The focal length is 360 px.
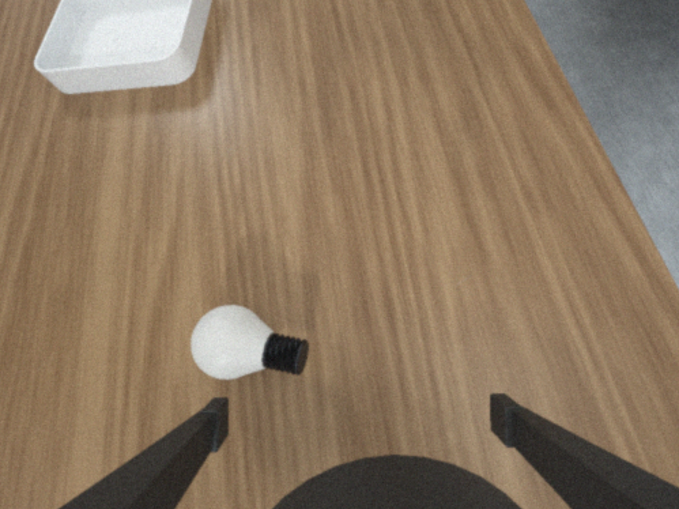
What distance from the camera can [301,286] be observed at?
30.3 centimetres

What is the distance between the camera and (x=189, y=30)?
15.91 inches

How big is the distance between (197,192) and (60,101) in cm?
24.1

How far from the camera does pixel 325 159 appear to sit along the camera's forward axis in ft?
1.129

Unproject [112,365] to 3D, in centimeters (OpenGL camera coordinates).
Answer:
(-19.1, -9.3, -30.3)

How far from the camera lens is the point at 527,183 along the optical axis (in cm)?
30.6

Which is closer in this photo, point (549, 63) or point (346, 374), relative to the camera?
point (346, 374)

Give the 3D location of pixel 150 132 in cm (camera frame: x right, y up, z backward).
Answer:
(-20.4, 13.2, -39.0)

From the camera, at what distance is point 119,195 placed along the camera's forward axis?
366 millimetres

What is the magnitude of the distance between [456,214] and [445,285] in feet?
0.207

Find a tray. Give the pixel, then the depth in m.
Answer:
[123,40], 0.447 m

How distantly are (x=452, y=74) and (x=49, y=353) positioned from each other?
1.487 ft

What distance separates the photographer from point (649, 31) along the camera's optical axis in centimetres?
130.8

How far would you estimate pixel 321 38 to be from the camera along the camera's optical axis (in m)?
0.402

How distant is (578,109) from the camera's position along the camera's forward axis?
1.061ft

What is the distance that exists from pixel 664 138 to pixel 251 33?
1360 mm

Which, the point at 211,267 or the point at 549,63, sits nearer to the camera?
the point at 211,267

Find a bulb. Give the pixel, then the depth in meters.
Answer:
(244, 345), 0.246 meters

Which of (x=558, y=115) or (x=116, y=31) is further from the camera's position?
(x=116, y=31)
